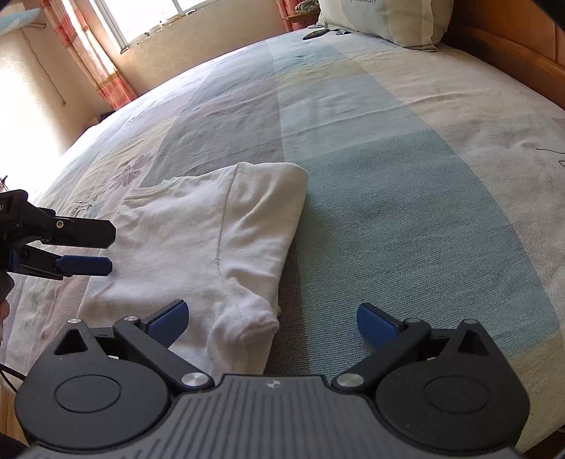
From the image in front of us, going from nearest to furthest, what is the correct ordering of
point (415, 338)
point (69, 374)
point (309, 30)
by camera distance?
point (69, 374)
point (415, 338)
point (309, 30)

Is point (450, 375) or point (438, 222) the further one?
point (438, 222)

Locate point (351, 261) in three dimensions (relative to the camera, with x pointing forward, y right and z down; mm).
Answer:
(180, 54, 13)

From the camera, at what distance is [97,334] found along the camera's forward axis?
7.5 centimetres

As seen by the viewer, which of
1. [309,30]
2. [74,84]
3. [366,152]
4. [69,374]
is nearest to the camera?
[69,374]

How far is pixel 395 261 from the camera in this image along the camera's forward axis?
6.54 inches

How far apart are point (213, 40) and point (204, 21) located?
0.222 m

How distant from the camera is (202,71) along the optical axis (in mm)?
984

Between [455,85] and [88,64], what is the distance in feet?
9.571

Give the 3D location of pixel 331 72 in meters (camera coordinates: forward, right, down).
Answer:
(0.426, 0.112, -0.332)

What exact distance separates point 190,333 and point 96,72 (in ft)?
9.398

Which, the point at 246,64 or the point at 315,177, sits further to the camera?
the point at 246,64

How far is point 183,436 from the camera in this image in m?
0.038

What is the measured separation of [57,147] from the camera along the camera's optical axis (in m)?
1.711

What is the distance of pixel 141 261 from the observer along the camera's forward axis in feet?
0.716

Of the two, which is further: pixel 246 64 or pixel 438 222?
pixel 246 64

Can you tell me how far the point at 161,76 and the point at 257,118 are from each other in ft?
7.999

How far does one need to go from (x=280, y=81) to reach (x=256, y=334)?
49.7cm

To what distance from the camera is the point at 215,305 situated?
0.503ft

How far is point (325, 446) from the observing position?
0.037m

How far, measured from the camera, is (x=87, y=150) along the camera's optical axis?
843 mm

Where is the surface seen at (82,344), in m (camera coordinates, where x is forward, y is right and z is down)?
(0.066, -0.064, 0.034)

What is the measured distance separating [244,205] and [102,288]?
0.157m
